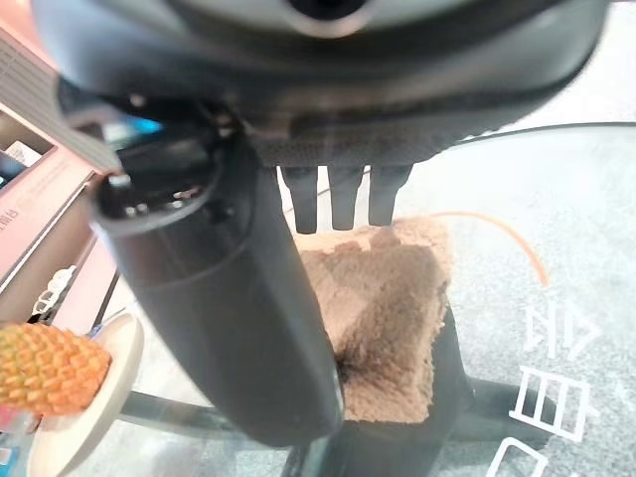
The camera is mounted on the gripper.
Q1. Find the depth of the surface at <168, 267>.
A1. Relative to the camera, the surface at <168, 267> sits at a depth of 2.0 inches.

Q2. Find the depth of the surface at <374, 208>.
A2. Relative to the camera, the surface at <374, 208> sits at a depth of 5.3 inches.

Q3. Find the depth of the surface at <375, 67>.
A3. Relative to the camera, the surface at <375, 67> sits at a depth of 1.6 inches.

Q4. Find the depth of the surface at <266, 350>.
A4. Relative to the camera, the surface at <266, 350> sits at a depth of 2.6 inches.

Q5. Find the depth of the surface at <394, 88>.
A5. Relative to the camera, the surface at <394, 88> sits at a depth of 1.7 inches.

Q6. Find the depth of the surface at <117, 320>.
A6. Relative to the camera, the surface at <117, 320> sits at a depth of 14.9 inches.

